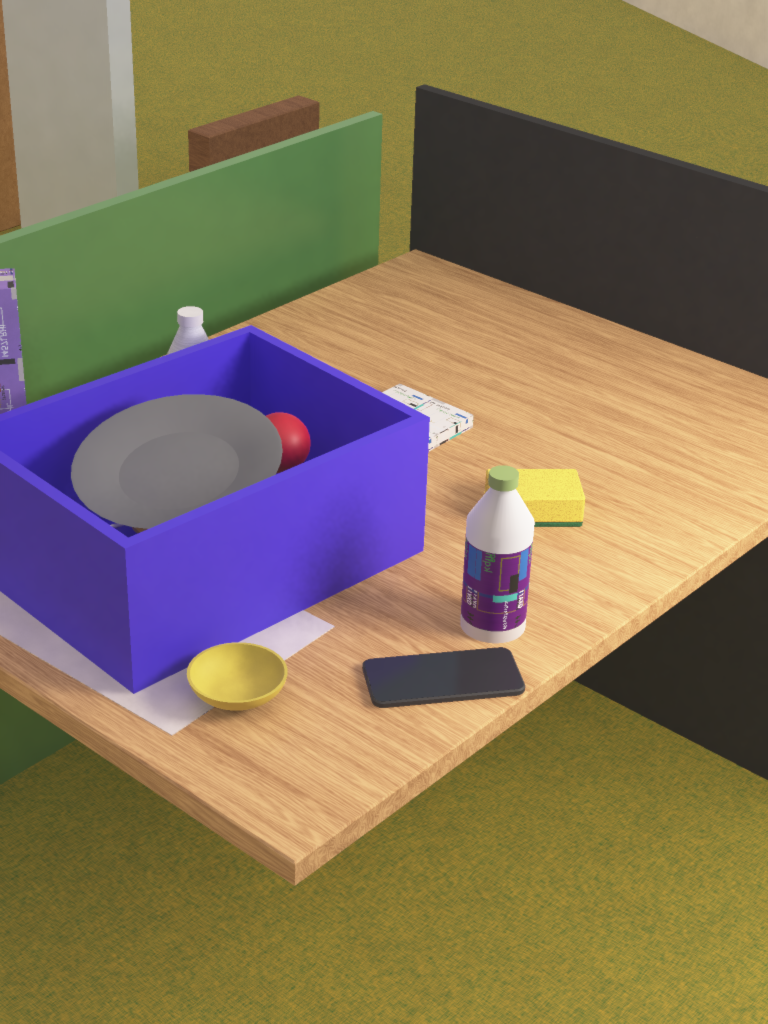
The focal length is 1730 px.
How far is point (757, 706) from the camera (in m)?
2.567
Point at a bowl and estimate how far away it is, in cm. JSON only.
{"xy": [237, 675], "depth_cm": 172.6}
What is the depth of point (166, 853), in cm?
243.6
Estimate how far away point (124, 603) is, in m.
1.651
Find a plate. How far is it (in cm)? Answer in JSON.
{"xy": [173, 458], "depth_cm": 184.7}
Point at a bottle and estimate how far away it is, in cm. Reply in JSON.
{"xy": [497, 561], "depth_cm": 174.1}
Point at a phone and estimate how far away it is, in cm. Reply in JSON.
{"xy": [442, 677], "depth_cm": 172.7}
